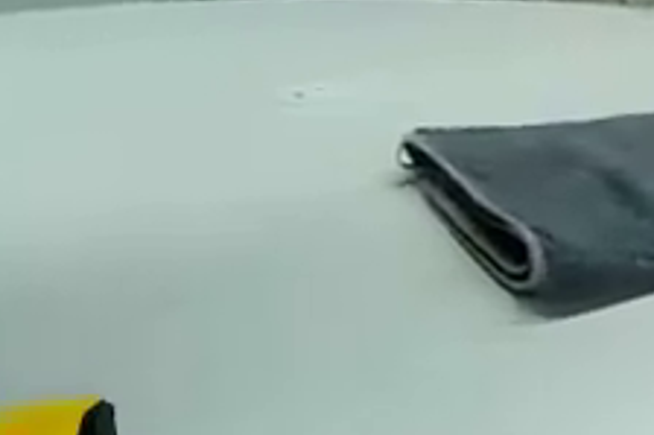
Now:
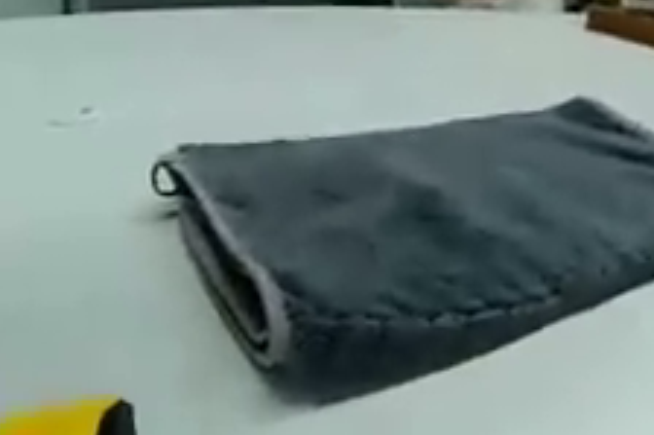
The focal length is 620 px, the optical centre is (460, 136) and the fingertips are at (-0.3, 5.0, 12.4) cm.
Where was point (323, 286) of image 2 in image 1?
[563, 235]
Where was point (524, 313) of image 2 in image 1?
out of view
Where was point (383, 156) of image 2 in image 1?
[576, 142]
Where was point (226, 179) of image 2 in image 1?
[466, 156]
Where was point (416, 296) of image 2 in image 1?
[622, 245]
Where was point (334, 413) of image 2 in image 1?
[562, 326]
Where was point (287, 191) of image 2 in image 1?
[515, 166]
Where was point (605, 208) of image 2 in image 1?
out of view
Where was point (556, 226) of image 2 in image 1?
out of view
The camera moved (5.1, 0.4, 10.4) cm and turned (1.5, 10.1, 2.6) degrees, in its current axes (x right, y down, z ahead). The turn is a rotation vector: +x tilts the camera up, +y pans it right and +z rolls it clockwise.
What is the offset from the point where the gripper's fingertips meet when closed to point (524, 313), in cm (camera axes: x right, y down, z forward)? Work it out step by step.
Match in image 1: out of view, so can't triangulate
Estimated depth ≈ 26.1 cm
Right of the camera ≈ 2.8 cm
Down from the camera ≈ 7.7 cm
From the fingertips = (right, down, depth) - fingertips = (2.8, 7.7, 26.1) - (-0.3, 5.0, 12.4) = (3.1, 2.7, 13.7) cm
Would closing now pinch that exact spot? no
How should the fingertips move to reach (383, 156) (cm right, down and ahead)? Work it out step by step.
Match in image 1: (576, 142)
Lens distortion: small
Without the rotation = (576, 142) rotated by (-1.5, -10.1, -2.6) degrees = (466, 155)
Shift in x = 466 - 383 = 83 px
Pixels from centre = 466 - 460 = 6 px
Depth = (focal length × move right - pixels from centre × move ahead) / shift = (620 × 5.1 - 6 × 10.4) / 83 = (3162 - 62.4) / 83 = 3099.6 / 83 = 37.3 cm
Right of the camera = (x - centre x) × depth / focal length = (383 - 460) × 37.3 / 620 = -4.6 cm
Down from the camera = (y - centre y) × depth / focal length = (156 - 136) × 37.3 / 620 = 1.2 cm
From the fingertips = (right, down, depth) - fingertips = (-4.6, 1.2, 37.3) - (-0.3, 5.0, 12.4) = (-4.3, -3.8, 24.9) cm
Would closing now pinch that exact spot? no
